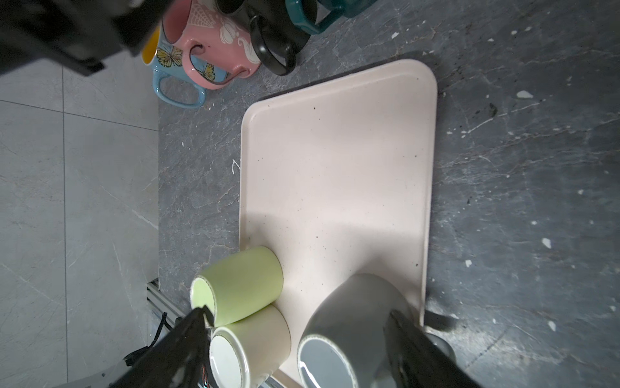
(1) how far is point (356, 64) from point (541, 30) in real life
(in cm) Just the number.
Solution: 14.4
(2) Does point (512, 268) lie beyond 40 cm of the camera? Reply YES or NO.
Solution: NO
(3) depth check: point (296, 246) vs point (261, 53), which is farther
Solution: point (296, 246)
(4) Ranking point (541, 30) and point (211, 13) by distance from the camera, which comes out farther?
Solution: point (211, 13)
(5) How far apart, point to point, are point (512, 268) and point (296, 246) (cm)? Just the number.
Solution: 21.7
(6) Is point (359, 231) at less than 40 cm from the camera? Reply YES or NO.
Solution: YES
(7) What's the distance between point (359, 231) and point (211, 13) (cm)? Just the number.
Solution: 29.6
(8) Tell me how far into the scene point (356, 64) sits, measured from the camera. (in cm) Just the number.
Solution: 24.8
